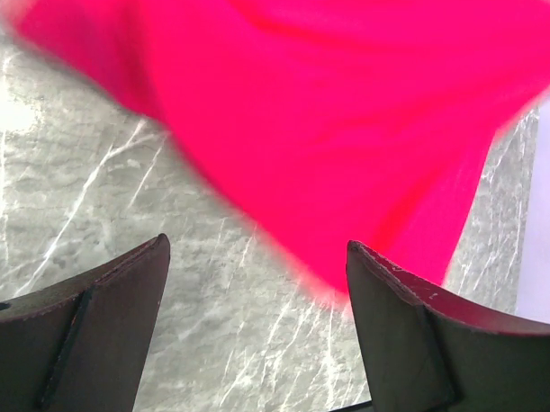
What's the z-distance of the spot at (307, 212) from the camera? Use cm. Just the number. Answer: 33.3
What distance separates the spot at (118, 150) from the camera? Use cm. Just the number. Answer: 23.8
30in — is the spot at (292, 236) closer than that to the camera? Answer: yes
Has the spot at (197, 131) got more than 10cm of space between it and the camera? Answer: yes
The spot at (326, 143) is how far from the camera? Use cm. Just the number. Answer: 32.3
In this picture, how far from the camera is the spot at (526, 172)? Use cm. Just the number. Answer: 67.5
